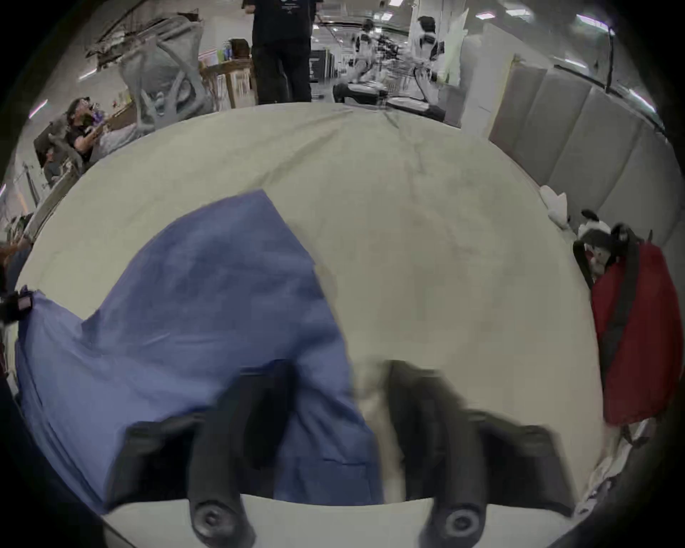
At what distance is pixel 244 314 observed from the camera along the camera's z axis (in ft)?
0.39

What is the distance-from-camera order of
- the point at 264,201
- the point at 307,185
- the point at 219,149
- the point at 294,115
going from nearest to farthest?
the point at 264,201 → the point at 307,185 → the point at 219,149 → the point at 294,115

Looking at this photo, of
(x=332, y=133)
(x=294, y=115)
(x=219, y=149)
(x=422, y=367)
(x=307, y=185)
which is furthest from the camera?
(x=294, y=115)

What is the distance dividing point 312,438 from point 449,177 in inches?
13.43

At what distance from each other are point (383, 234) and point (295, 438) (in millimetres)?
158

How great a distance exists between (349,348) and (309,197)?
146 millimetres

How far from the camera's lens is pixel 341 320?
0.12m

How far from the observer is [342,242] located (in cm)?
15.9

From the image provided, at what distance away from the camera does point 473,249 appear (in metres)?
0.17

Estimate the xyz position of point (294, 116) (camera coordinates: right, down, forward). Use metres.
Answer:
(-0.119, -0.390, 0.394)

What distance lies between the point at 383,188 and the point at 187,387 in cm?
24.7

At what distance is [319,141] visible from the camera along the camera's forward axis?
285mm

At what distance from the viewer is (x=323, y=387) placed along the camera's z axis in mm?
92

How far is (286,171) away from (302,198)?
0.06 m

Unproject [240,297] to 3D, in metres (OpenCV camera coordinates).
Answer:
(-0.068, 0.015, 0.124)

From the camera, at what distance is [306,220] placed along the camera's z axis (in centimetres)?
17.0

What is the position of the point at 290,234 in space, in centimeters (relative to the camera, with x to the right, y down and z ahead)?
(-4.0, -3.1, 15.2)

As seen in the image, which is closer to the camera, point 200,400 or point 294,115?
point 200,400

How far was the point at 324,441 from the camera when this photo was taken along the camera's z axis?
0.08m

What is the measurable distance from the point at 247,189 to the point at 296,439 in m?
0.22

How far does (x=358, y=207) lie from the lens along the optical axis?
0.613ft

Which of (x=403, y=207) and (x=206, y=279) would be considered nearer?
(x=206, y=279)
